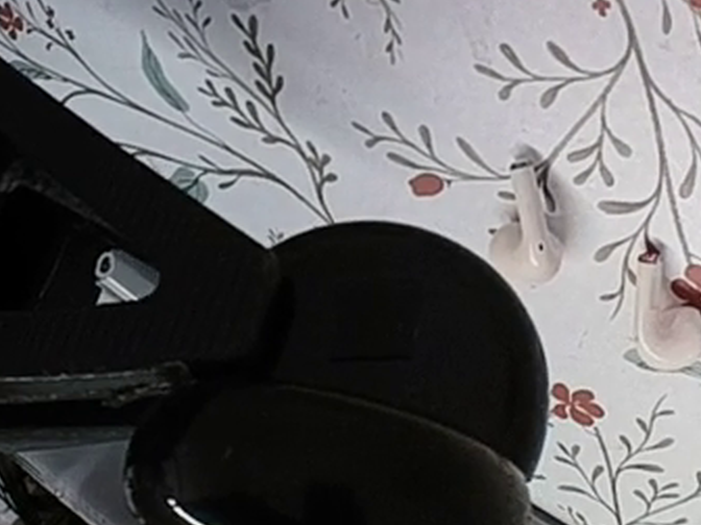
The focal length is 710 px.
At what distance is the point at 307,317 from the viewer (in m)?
0.088

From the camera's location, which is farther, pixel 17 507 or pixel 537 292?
pixel 17 507

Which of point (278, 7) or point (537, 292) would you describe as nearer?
point (278, 7)

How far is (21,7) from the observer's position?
22.2 cm

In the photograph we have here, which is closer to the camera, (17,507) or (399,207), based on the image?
(399,207)

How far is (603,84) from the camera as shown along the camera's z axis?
0.144 m

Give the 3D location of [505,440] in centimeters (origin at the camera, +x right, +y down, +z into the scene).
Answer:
(1.8, 2.1, 8.1)

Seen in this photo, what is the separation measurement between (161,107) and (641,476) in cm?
19.9

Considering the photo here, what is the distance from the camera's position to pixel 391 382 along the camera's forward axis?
8.1 centimetres

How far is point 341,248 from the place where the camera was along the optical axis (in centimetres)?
9.3

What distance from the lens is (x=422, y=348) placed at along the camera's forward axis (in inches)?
3.32

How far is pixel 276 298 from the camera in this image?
89 mm

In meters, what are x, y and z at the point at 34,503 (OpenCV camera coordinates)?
(-0.429, 0.350, 0.894)

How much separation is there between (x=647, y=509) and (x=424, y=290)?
189mm

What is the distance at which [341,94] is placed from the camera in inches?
7.11

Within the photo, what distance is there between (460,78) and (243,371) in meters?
0.101

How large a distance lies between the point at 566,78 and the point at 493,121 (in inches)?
0.88

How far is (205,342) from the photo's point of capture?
0.280ft

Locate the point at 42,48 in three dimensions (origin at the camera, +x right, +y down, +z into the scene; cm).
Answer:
(-11.1, -7.6, 23.2)

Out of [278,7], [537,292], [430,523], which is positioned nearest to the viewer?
[430,523]

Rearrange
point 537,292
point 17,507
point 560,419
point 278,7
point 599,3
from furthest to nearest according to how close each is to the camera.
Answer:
1. point 17,507
2. point 560,419
3. point 537,292
4. point 278,7
5. point 599,3

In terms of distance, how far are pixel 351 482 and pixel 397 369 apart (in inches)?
0.67
